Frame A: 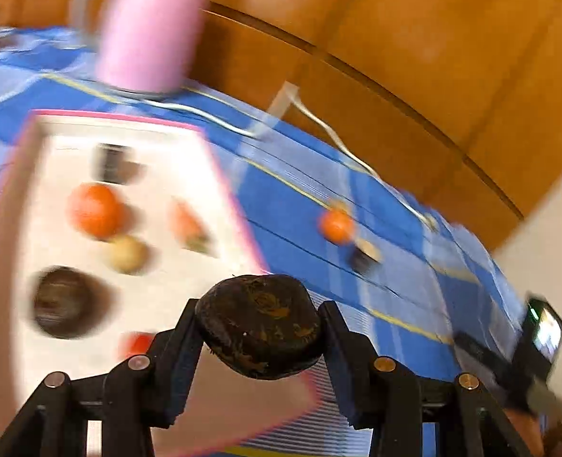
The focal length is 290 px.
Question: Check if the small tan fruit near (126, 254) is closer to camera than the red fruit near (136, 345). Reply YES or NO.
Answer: NO

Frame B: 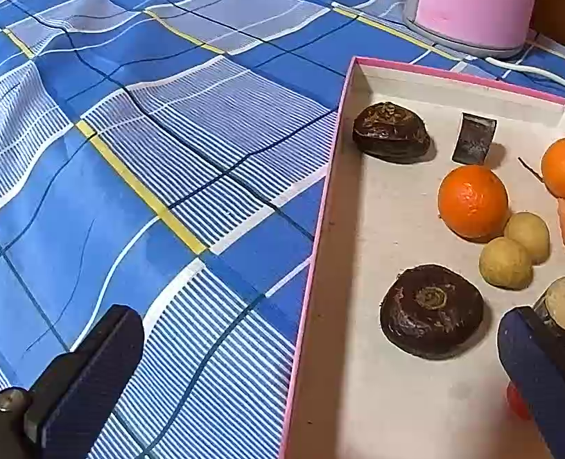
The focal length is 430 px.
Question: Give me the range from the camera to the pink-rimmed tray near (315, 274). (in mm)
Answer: 176 millimetres

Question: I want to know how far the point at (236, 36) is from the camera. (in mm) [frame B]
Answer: 403 millimetres

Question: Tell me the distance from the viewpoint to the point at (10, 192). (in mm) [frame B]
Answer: 281 millimetres

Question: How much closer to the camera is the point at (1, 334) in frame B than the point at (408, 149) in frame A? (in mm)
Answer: 337 millimetres

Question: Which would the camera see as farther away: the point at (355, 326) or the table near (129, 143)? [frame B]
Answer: the table near (129, 143)

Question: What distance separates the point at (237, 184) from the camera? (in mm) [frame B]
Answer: 248 millimetres

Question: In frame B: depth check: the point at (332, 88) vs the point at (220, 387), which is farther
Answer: the point at (332, 88)

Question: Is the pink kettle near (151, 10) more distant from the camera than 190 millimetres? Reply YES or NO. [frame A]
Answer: YES

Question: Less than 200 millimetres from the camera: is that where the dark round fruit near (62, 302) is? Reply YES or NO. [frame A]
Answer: YES

